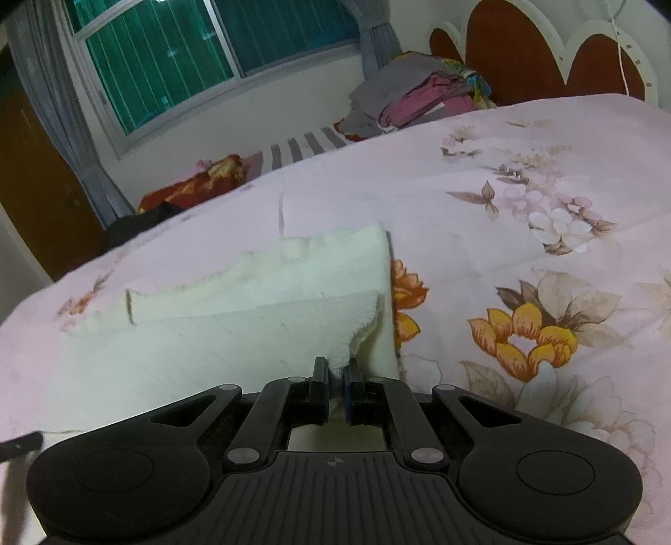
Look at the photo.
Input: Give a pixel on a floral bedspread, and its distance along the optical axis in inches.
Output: (524,176), 10 inches
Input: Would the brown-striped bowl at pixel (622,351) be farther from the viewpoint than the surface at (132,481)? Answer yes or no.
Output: This photo doesn't show any brown-striped bowl.
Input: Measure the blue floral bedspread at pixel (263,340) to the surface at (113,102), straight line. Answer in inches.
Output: The camera can't see the blue floral bedspread from here.
